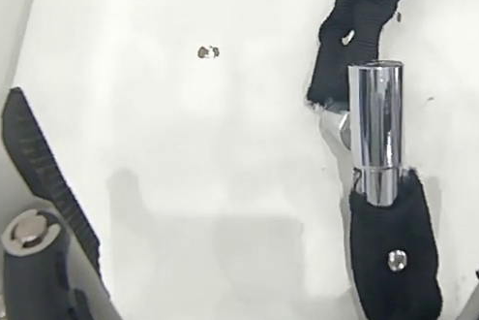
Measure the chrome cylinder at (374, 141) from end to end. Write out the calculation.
Real size ≈ 4.8 cm
Endpoints: (374, 61), (374, 205)
Size in pixels = 205 - 61 = 144 px
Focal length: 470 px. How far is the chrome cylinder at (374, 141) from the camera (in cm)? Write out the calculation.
Depth = focal length * real size / size in pixels = 470 * 4.8 / 144 = 15.7 cm
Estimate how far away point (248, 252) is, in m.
0.175
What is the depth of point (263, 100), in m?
0.195
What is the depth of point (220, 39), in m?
0.204
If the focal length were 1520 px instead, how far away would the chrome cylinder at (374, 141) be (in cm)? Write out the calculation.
Depth = focal length * real size / size in pixels = 1520 * 4.8 / 144 = 50.7 cm
